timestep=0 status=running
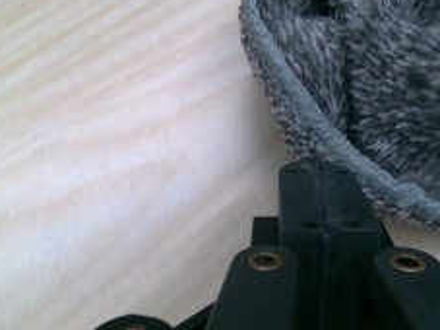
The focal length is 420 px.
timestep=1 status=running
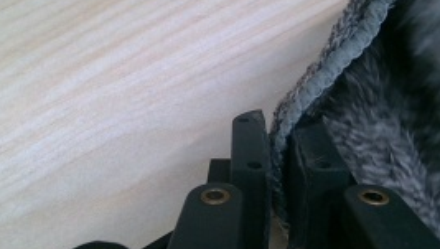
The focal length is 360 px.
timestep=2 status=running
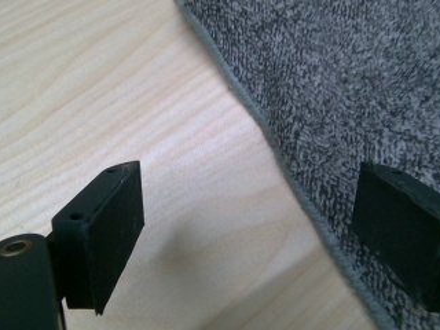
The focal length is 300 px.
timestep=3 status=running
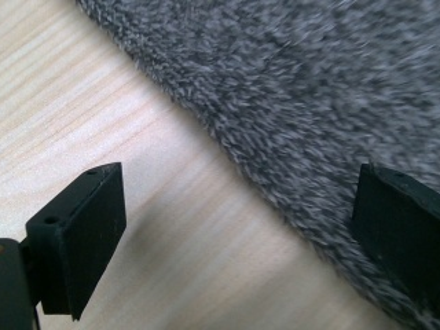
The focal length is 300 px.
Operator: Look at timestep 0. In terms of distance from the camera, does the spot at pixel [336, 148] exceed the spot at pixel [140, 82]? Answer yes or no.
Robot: No
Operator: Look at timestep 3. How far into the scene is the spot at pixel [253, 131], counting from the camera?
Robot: 11.1 centimeters, roughly.
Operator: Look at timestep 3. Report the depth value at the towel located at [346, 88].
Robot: 10.5 centimeters.
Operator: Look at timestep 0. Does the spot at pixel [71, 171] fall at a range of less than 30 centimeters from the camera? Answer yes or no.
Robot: Yes
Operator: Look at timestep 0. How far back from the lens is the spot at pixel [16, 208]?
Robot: I'd estimate 12.9 centimeters.
